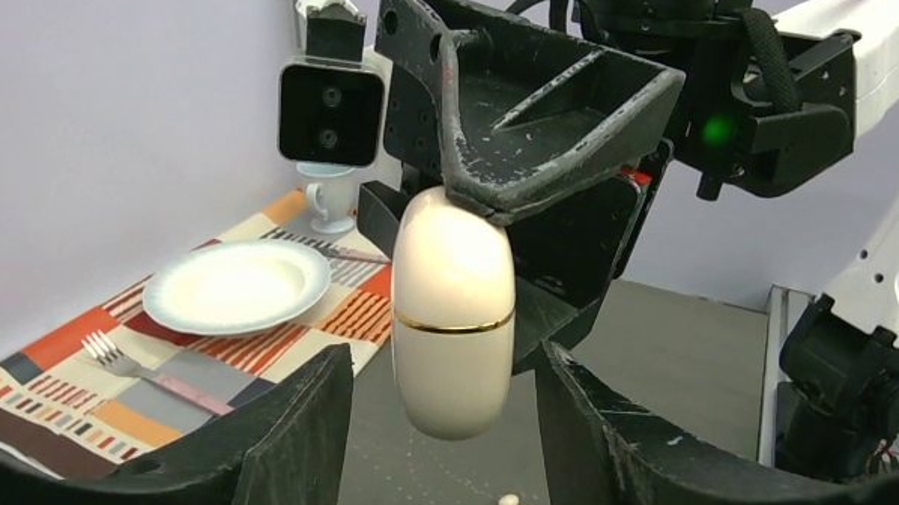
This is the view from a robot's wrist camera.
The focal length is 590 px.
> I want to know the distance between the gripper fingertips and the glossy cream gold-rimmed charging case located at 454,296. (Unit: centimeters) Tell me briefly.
The glossy cream gold-rimmed charging case located at 454,296 sits 4.8 cm from the gripper's fingertips.
